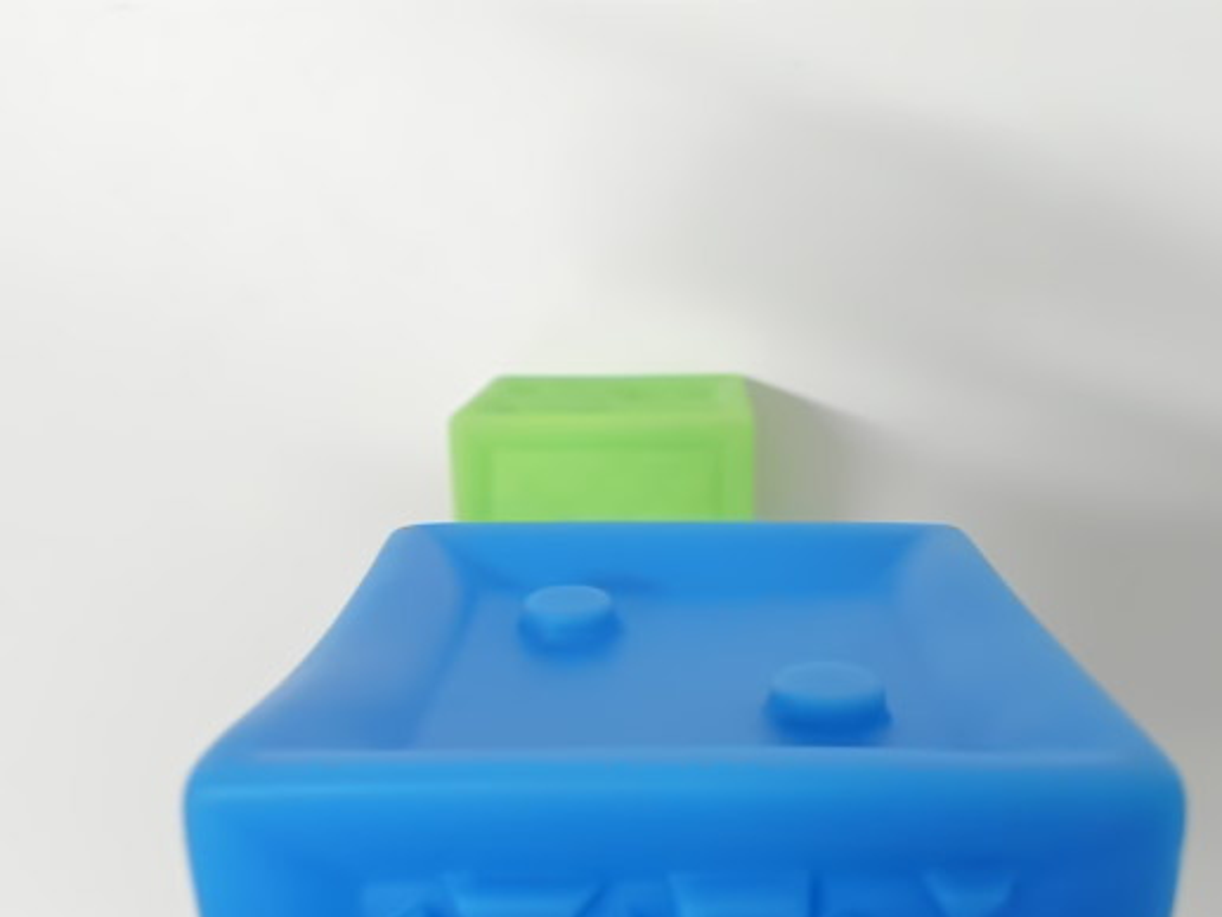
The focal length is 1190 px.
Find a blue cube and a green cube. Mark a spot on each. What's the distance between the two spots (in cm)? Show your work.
Blue cube: at (615, 814), depth ≈ 7.1 cm
Green cube: at (658, 447), depth ≈ 21.0 cm
Offset across the image ≈ 3.6 cm
Depth offset = 21.0 - 7.1 = 13.9 cm
Straight-line distance = √(offset across the image² + depth offset²) = √(3.6² + 13.9²) = 14.4 cm
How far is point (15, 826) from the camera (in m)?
0.29
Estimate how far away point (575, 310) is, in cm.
25.2
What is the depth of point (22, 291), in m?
0.25
